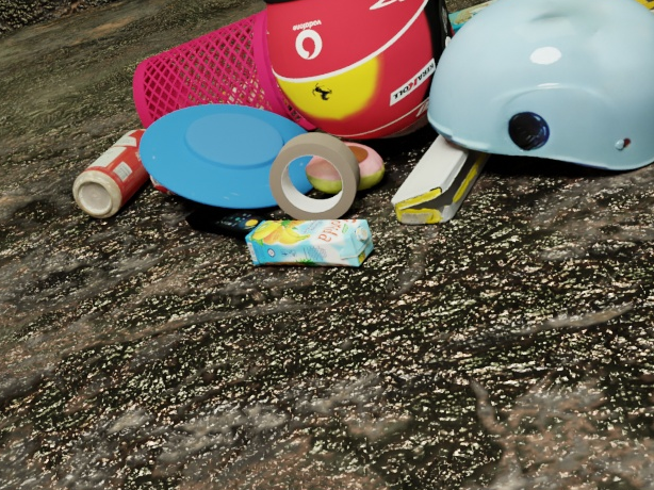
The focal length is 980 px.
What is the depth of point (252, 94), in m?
1.446
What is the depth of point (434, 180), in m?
1.022
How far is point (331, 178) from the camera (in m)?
1.089
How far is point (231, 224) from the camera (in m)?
1.071
